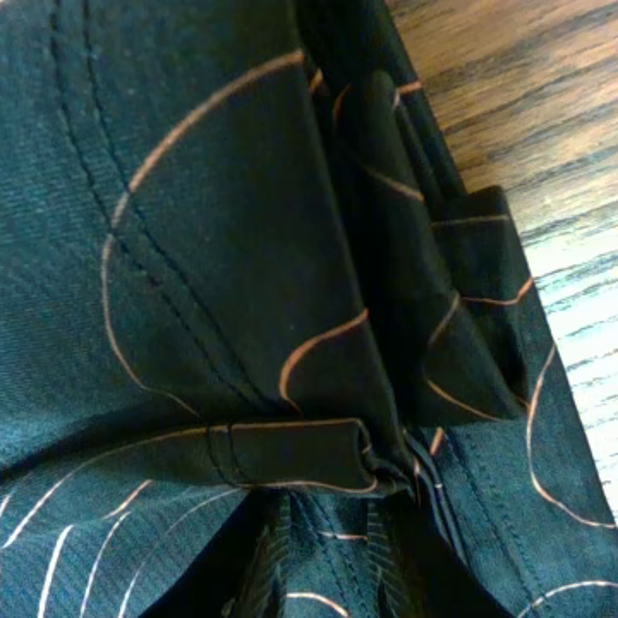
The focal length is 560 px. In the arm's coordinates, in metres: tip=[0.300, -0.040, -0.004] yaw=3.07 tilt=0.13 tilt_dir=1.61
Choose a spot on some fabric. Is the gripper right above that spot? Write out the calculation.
Fabric: pixel (177, 393)
Where the gripper would land: (325, 511)
Offset right in the picture: about -0.021 m
Offset up in the picture: about 0.027 m
Picture right, in the arm's axes = (cos(yaw), sin(yaw)) = (cos(3.07), sin(3.07)) = (-0.997, 0.072)
Picture up, in the arm's axes = (-sin(yaw), cos(yaw)) = (-0.072, -0.997)
Move = offset right * picture right + offset up * picture up = -0.021 * (-0.997, 0.072) + 0.027 * (-0.072, -0.997) = (0.019, -0.028) m
Target = tip + move = (0.300, -0.040) + (0.019, -0.028) = (0.319, -0.068) m
Distance to move = sqrt(0.019^2 + (-0.028)^2) = 0.034 m
Lined up (within 0.02 m)? 0.034 >= 0.02, so no
